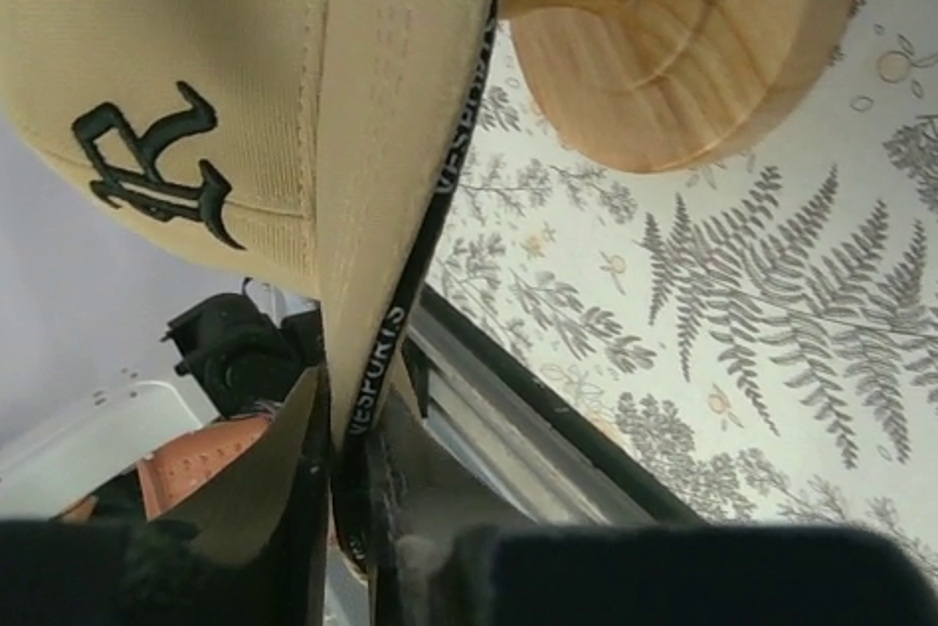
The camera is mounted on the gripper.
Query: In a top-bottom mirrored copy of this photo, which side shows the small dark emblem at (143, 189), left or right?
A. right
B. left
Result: B
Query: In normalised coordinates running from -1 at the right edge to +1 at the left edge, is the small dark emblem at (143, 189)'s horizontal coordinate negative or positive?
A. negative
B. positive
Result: B
